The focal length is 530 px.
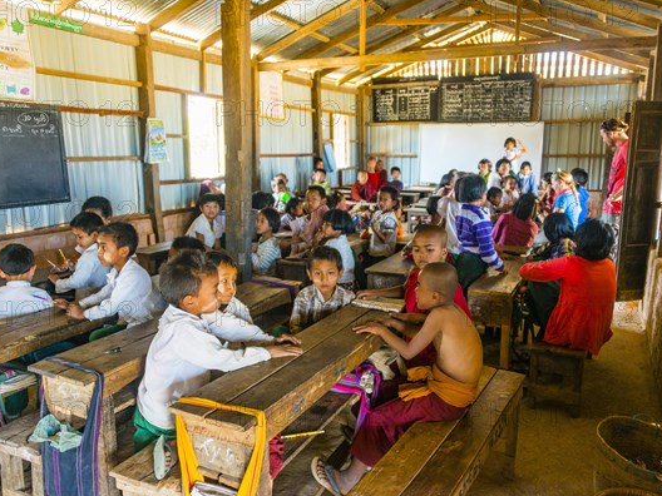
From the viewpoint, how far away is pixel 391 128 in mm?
12933

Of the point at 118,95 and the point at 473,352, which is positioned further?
the point at 118,95

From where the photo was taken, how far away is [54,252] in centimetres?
577

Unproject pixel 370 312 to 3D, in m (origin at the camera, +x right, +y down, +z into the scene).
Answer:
(0.20, 0.33, 2.72)

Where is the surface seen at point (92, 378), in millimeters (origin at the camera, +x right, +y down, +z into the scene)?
(-904, 496, 2017)

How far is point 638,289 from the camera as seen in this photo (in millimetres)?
5102

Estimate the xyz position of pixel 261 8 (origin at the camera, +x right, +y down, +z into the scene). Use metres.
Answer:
(-0.93, -3.21, 7.09)

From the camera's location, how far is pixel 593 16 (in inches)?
319

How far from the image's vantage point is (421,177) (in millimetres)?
12821

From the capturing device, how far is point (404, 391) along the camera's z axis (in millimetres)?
2413

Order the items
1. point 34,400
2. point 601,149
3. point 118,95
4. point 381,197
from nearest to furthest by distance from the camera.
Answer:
point 34,400, point 381,197, point 118,95, point 601,149

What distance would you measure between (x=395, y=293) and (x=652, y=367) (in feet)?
7.57

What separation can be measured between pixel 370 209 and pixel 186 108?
2.99 metres

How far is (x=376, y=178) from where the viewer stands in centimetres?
999

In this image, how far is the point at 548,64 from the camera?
11146 millimetres

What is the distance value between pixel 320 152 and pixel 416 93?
297 centimetres

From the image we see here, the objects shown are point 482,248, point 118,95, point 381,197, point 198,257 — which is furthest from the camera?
point 118,95

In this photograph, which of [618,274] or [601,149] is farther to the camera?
[601,149]

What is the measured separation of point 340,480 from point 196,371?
0.84 metres

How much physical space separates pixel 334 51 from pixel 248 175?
22.9 ft

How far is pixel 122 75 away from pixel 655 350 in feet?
20.7

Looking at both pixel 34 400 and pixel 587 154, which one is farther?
pixel 587 154

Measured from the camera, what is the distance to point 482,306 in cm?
368
